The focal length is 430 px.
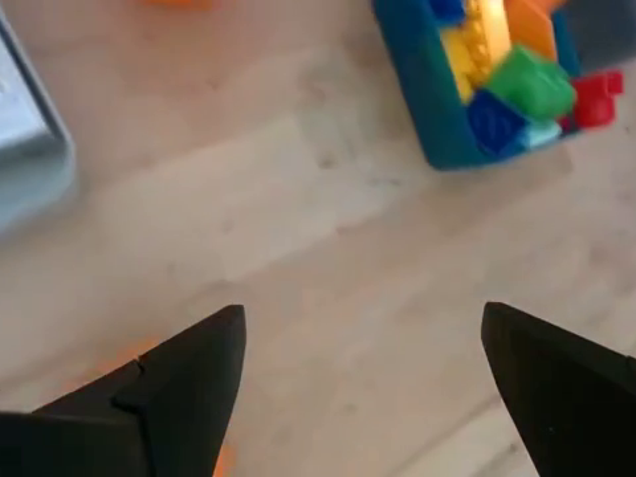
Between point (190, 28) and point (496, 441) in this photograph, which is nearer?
point (190, 28)

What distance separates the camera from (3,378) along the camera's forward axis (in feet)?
0.828

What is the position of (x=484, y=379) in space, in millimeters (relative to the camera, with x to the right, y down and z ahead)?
(144, 123, 369)

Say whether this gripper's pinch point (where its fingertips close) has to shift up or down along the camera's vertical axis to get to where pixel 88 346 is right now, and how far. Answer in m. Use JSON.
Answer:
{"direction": "down", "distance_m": 0.048}

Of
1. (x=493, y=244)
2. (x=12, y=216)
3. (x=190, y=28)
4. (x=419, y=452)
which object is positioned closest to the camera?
(x=12, y=216)

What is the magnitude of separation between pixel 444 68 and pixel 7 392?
0.348m

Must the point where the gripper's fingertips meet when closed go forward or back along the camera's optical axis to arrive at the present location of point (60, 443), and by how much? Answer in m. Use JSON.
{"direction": "back", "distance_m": 0.066}

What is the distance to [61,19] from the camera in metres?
0.276

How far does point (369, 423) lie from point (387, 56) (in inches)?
11.67

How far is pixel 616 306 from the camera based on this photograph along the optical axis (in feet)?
1.409

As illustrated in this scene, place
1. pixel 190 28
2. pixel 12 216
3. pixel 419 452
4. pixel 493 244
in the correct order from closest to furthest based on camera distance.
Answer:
1. pixel 12 216
2. pixel 190 28
3. pixel 419 452
4. pixel 493 244

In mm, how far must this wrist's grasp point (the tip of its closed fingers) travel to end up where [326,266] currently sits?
217

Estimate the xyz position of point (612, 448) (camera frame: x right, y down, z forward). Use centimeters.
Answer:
(4.5, 3.2, 6.4)

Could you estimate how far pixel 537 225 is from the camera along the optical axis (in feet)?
1.315

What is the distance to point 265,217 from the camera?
313mm

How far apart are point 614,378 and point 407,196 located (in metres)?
0.297

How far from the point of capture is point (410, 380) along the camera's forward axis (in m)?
0.344

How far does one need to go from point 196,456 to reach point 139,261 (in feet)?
0.749

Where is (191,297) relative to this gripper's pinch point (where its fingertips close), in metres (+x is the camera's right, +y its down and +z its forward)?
(-0.097, 0.020, 0.183)

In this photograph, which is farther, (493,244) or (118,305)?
(493,244)

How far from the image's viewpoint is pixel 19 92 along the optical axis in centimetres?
21.7

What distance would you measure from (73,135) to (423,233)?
265mm

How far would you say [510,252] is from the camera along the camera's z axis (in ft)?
1.273

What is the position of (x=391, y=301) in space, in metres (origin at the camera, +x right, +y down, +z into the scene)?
(0.059, 0.050, 0.343)

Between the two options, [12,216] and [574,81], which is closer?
[12,216]

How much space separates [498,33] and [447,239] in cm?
16.0

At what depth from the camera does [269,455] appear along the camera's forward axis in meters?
0.302
